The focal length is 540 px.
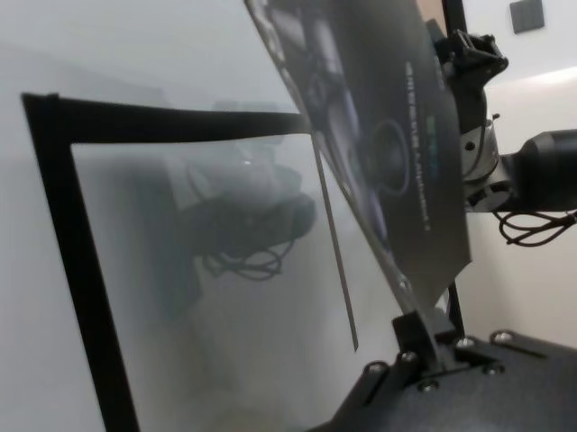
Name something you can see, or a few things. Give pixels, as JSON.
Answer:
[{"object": "poster", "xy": [389, 136]}]

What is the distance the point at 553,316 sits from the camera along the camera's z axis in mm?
1304

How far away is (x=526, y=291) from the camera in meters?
1.323

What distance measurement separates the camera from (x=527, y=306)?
4.331 feet

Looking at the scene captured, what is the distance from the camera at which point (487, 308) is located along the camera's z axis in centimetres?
134.8
